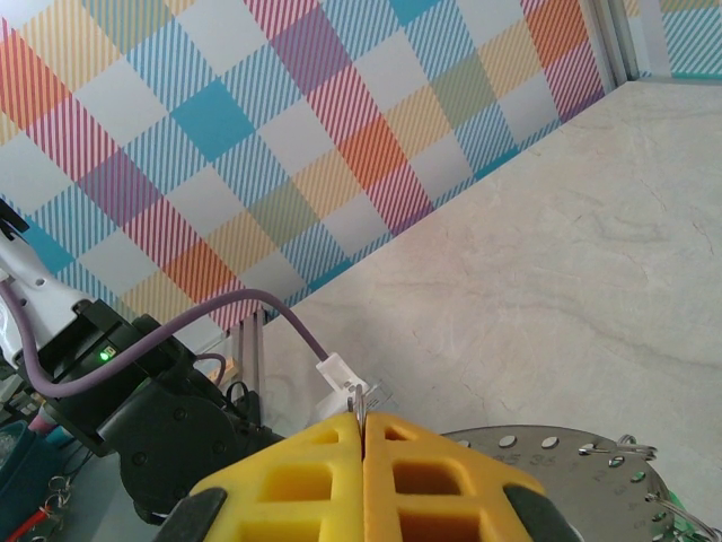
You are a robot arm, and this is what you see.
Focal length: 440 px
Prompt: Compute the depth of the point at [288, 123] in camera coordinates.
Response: It's about 66.8 cm away.

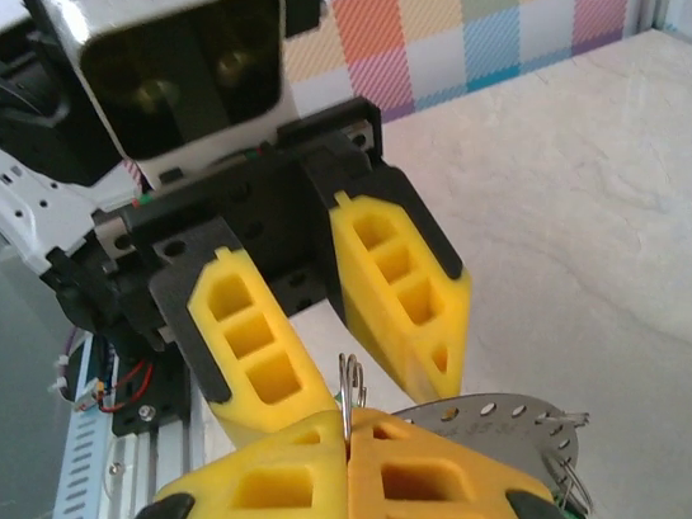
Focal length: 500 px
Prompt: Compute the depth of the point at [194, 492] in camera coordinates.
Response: It's about 6.5 cm away.

